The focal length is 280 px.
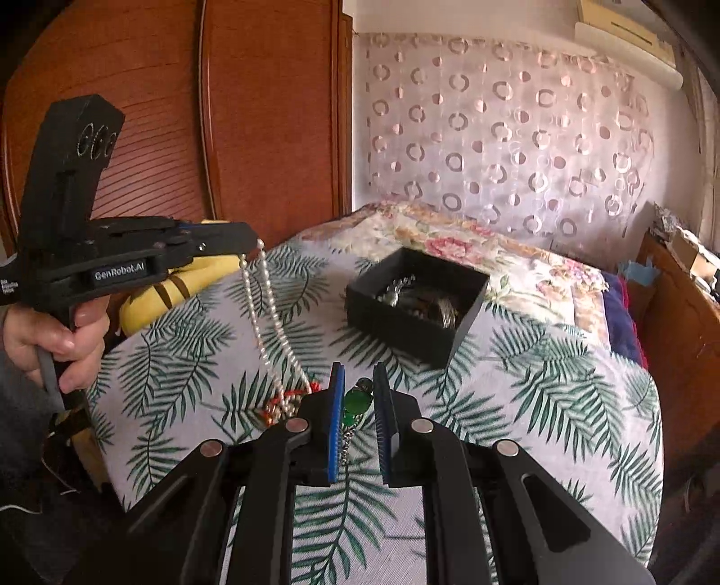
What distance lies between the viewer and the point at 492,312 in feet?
1.130

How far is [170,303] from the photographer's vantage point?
53.0cm

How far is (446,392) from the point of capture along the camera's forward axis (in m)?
0.250

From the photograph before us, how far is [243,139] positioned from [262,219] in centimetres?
34.7

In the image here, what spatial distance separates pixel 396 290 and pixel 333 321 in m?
0.089

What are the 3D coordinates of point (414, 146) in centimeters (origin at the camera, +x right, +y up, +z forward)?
(43.3, 122.8, 189.3)

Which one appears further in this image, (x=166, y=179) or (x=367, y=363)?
(x=166, y=179)

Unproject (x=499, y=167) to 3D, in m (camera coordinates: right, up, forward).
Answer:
(1.007, 0.974, 1.631)

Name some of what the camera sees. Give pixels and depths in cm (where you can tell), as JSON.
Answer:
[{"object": "pearl necklace", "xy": [274, 314]}, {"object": "green pendant", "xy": [356, 403], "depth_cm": 11.1}, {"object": "black box", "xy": [419, 301], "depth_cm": 34.5}]

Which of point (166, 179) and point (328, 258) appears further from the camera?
point (166, 179)

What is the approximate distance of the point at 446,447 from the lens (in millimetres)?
66

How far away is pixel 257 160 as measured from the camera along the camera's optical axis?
90.9cm

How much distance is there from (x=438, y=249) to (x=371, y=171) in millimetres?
1418

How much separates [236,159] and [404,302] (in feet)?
2.839

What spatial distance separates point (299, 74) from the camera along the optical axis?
2.814ft

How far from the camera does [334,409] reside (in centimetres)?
9.0

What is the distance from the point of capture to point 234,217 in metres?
0.926

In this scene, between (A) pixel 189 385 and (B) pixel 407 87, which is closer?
(A) pixel 189 385
